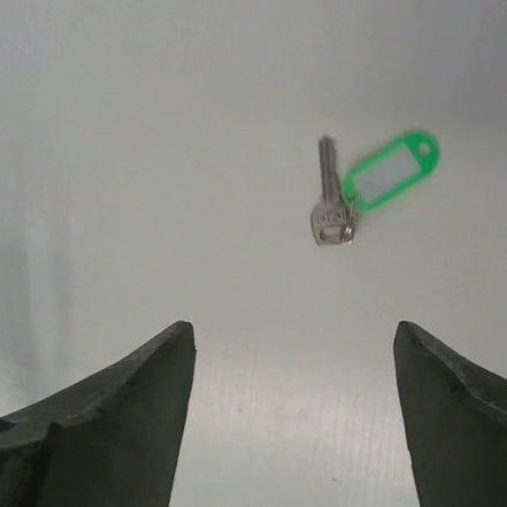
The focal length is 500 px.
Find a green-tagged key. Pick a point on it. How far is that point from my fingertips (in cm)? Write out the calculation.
Where the fingertips would meet: pixel (293, 333), depth ≈ 14.9 cm
Green-tagged key: pixel (401, 163), depth ≈ 23.7 cm
Ahead = object depth - fingertip depth = 23.7 - 14.9 = 8.8 cm
Right of the fingertips ≈ 5.1 cm
Down from the fingertips ≈ -7.1 cm
Distance = sqrt(ahead^2 + right^2 + down^2) = sqrt(8.8^2 + 5.1^2 + (-7.1)^2) = 12.4 cm
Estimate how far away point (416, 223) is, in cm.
23.9
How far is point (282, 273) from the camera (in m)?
0.269
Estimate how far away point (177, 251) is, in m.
0.292
